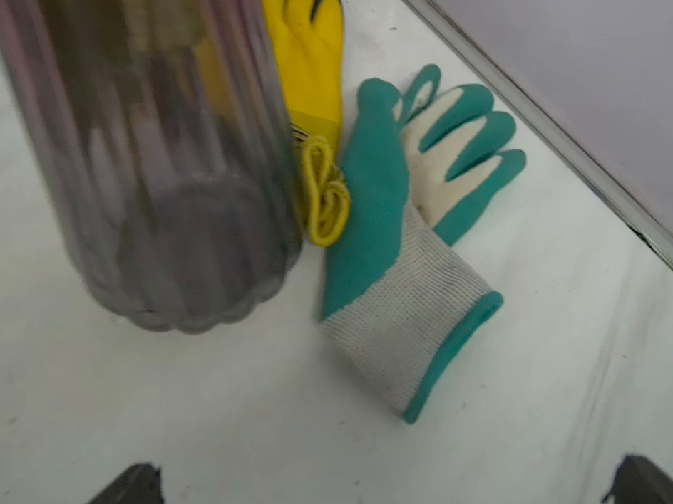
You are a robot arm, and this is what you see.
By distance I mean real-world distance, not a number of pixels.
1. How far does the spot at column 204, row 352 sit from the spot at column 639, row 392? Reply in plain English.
Straight-line distance, the spot at column 639, row 392 to the spot at column 204, row 352: 20.2 centimetres.
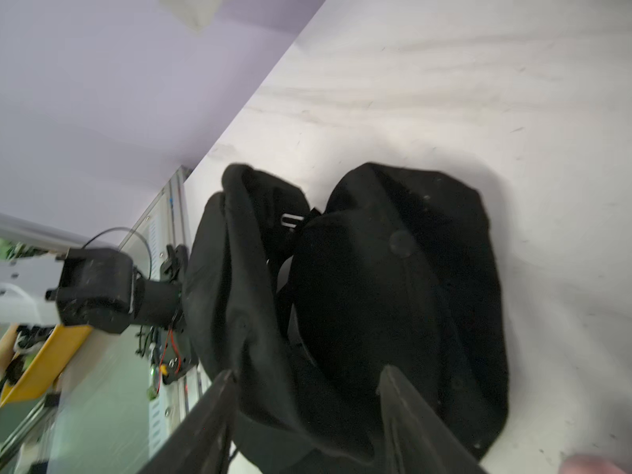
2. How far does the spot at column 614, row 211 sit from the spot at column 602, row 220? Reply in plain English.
Straight-line distance, the spot at column 602, row 220 to the spot at column 614, row 211: 0.8 centimetres.
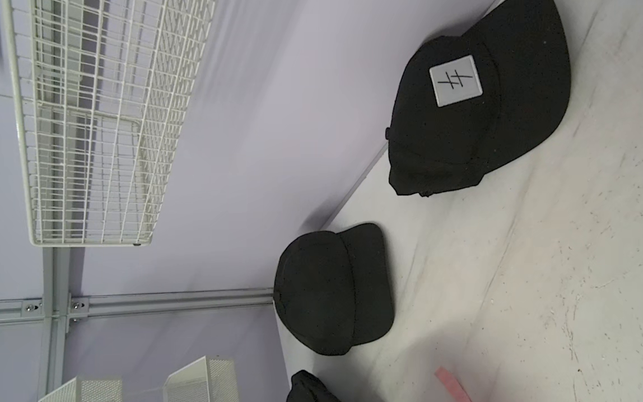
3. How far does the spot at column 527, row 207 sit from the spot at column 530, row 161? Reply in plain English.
Straight-line distance, the spot at column 530, row 161 to the spot at column 527, row 207: 4.8 centimetres.
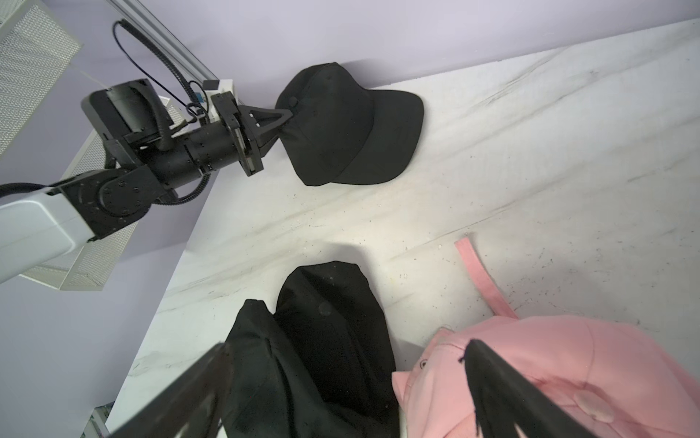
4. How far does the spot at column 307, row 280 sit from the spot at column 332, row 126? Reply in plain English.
Straight-line distance, the spot at column 332, row 126 to the spot at column 307, row 280: 22.0 centimetres.
